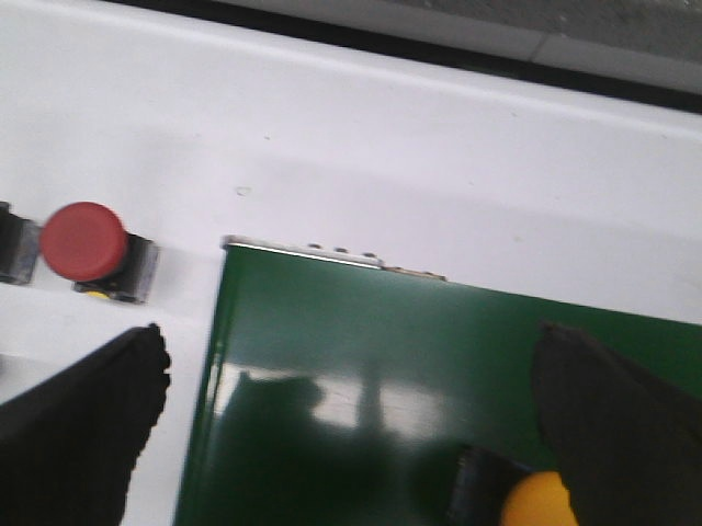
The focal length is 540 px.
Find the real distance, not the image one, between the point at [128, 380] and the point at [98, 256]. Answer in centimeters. Straight line: 17.7cm.
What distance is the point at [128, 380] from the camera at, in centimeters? The camera is 9.0cm from the point at [128, 380].
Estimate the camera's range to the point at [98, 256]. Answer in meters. 0.248m, roughly.
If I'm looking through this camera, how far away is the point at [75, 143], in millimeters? Somewhere near 337mm.
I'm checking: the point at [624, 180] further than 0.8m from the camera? No
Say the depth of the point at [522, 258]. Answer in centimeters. It's roughly 34.5cm from the lens.
